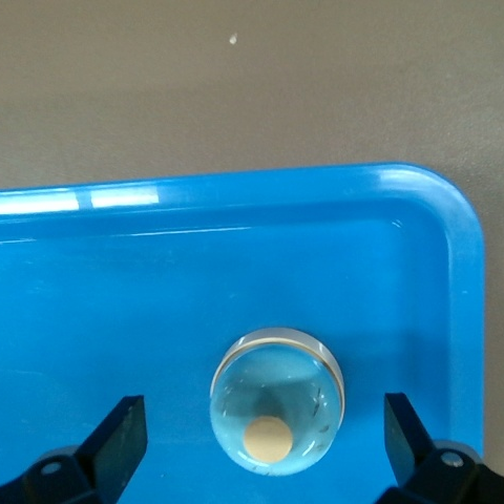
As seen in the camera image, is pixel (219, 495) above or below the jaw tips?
In the camera image, pixel (219, 495) is below the jaw tips.
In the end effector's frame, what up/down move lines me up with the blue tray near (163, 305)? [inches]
Move 1.1 in up.
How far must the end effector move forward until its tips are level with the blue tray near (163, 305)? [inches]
1.7 in forward.
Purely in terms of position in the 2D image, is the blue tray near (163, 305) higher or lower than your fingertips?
The blue tray near (163, 305) is higher in the 2D image.
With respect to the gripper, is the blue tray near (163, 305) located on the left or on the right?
Left, as far as I can tell.
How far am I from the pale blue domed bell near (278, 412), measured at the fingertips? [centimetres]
Approximately 0.8 cm.
